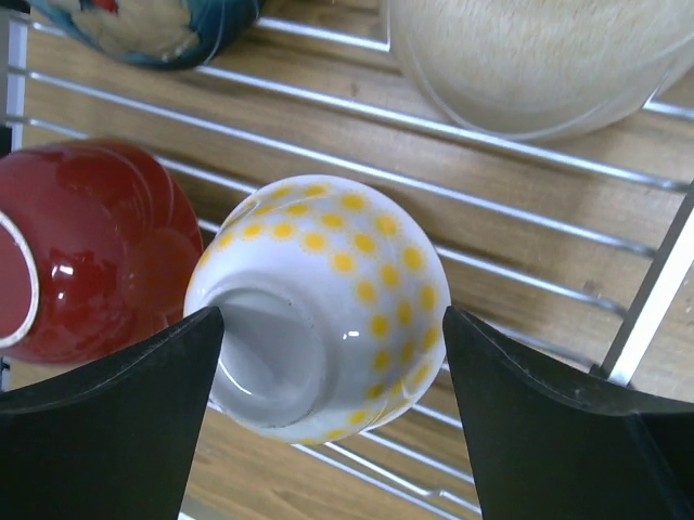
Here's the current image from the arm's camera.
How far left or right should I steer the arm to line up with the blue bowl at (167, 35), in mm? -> Left 64 millimeters.
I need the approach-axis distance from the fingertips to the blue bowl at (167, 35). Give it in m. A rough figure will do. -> 0.09 meters.
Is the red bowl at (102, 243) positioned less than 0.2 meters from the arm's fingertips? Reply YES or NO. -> YES.
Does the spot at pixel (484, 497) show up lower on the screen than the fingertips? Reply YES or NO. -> YES.
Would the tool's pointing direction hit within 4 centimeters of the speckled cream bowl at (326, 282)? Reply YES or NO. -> YES.
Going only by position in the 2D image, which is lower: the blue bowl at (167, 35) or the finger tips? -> The finger tips.
